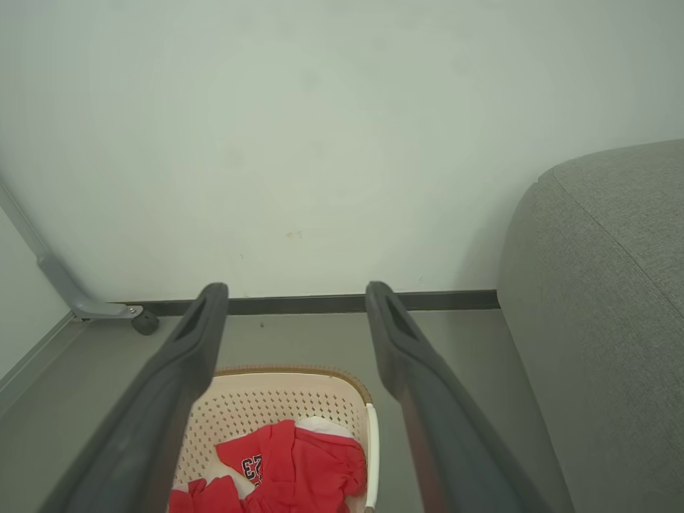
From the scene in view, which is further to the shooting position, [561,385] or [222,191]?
[222,191]

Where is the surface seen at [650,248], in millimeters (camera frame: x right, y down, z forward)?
(253, -7, 297)

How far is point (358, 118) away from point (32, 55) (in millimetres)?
560

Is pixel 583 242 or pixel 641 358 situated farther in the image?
pixel 583 242

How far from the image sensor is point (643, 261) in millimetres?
294

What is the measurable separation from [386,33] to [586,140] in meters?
0.313

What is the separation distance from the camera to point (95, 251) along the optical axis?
75.8 cm

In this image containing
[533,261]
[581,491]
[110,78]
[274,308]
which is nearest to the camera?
[581,491]

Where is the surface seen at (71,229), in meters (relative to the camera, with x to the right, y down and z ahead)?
(-0.614, -0.064, 0.732)

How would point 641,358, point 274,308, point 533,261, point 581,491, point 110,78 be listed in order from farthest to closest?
1. point 274,308
2. point 110,78
3. point 533,261
4. point 581,491
5. point 641,358

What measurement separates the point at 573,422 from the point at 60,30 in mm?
863

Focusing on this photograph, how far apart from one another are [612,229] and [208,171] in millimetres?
581

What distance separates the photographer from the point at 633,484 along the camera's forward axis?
0.242m

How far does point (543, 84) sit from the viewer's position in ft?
1.596

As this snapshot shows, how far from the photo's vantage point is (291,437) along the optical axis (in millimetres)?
483

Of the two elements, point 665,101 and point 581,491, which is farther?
point 665,101

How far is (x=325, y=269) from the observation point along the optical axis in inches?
27.71

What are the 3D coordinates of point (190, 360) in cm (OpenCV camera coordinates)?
(-3.6, 2.5, 7.9)

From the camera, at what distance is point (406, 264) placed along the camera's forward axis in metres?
0.671

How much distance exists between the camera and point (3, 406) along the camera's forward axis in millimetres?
627

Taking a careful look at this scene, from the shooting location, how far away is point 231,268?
0.734m

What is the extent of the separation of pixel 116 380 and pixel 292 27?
0.737 m

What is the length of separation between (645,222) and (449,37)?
323 millimetres
